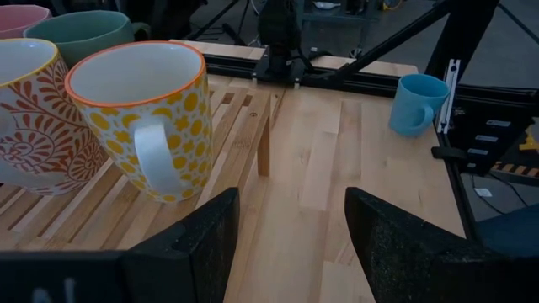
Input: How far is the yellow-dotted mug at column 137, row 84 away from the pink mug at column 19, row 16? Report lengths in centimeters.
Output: 20.3 centimeters
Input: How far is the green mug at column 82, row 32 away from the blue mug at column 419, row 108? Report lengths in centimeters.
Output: 51.1 centimeters
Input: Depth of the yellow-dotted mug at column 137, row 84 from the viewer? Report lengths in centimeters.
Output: 20.3 centimeters
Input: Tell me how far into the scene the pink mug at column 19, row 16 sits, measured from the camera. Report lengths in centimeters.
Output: 28.2 centimeters
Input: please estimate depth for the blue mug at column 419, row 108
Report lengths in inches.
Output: 19.3 inches
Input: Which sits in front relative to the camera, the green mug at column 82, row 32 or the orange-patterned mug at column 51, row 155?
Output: the orange-patterned mug
